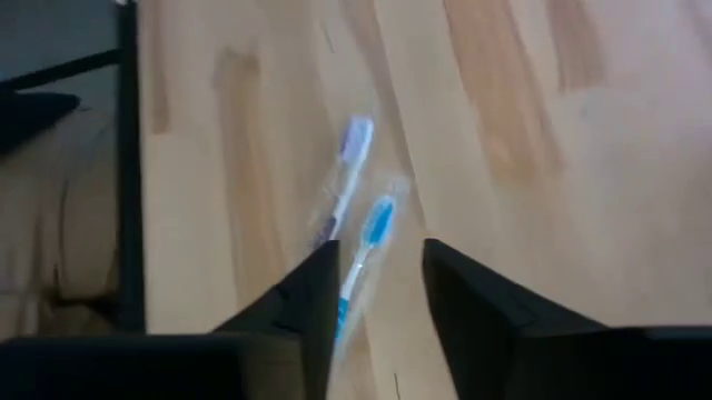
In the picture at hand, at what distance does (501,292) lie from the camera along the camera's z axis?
71mm

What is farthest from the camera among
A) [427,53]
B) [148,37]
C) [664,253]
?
[148,37]

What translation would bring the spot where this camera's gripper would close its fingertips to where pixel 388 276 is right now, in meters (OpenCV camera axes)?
(0.010, 0.028, 0.102)

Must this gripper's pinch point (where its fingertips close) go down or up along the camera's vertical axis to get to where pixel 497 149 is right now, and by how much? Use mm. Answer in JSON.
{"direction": "up", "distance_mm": 47}

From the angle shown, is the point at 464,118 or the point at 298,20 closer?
the point at 464,118

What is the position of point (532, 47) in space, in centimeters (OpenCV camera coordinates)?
(11.3, -9.5, 22.8)

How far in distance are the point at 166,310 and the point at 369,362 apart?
0.133m

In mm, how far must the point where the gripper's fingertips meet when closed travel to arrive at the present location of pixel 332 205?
121

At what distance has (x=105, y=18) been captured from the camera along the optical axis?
0.298m

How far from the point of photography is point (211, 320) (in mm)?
223

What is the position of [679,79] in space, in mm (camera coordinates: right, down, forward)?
(189, -68, 208)

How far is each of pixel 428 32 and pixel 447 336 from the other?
21.4 centimetres

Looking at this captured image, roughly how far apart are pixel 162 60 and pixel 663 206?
34.3 centimetres

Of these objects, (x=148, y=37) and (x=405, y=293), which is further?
(x=148, y=37)

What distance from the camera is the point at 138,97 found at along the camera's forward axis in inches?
10.72

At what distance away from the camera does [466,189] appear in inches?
8.46

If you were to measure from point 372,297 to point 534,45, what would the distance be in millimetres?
187

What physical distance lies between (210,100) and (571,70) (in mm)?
240

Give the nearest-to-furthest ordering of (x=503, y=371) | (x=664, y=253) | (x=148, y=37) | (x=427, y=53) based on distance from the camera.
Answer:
(x=503, y=371)
(x=664, y=253)
(x=427, y=53)
(x=148, y=37)

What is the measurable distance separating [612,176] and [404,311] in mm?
140

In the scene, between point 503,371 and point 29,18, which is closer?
point 503,371

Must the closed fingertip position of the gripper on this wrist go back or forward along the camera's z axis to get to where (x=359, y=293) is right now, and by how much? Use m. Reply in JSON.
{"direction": "forward", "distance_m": 0.102}

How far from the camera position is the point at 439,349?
197mm

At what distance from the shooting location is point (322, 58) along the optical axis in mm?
253

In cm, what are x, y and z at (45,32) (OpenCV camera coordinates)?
(-26.4, -14.0, 30.7)

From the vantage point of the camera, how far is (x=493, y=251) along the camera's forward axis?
0.669 feet

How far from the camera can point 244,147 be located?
0.247 m
